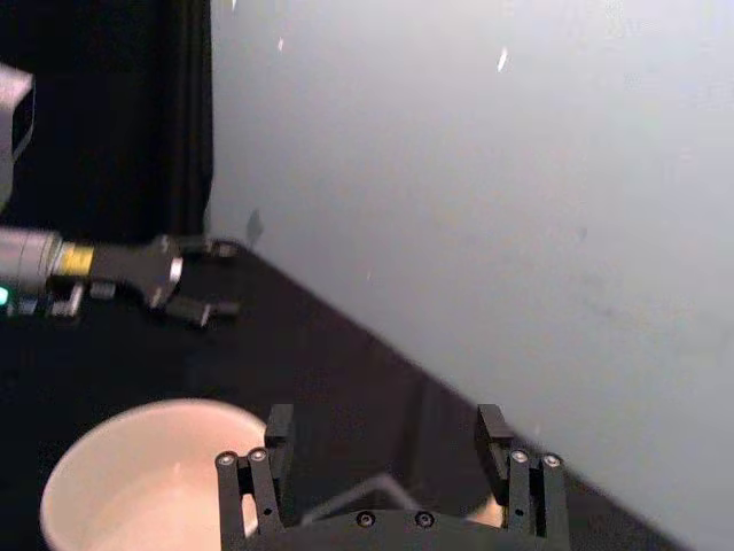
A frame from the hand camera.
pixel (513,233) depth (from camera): 18.1 inches
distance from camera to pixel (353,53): 23.7 inches
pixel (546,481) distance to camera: 5.0 inches
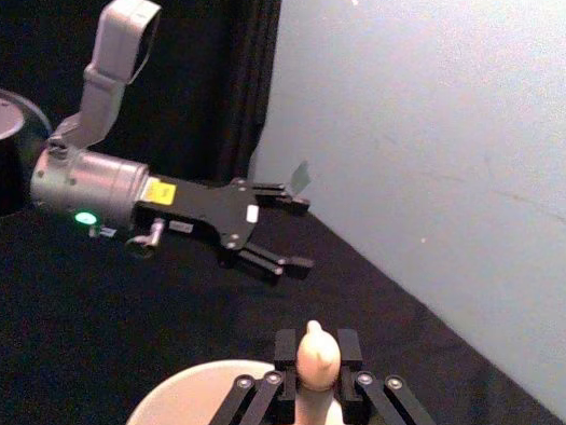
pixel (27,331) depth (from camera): 14.4 inches
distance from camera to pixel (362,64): 26.4 inches
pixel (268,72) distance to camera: 37.2 inches
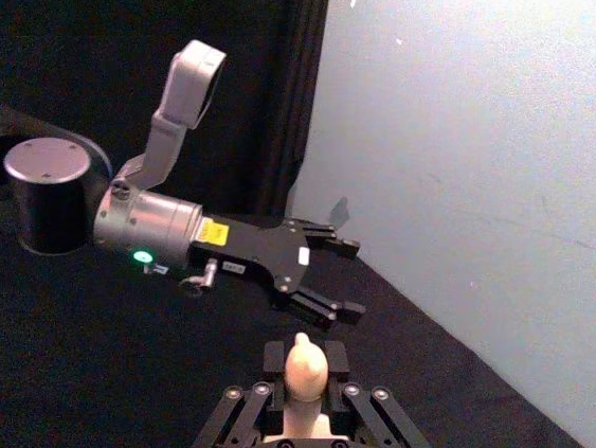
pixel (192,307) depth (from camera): 19.0 inches
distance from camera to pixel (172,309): 18.5 inches
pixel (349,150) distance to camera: 31.9 inches
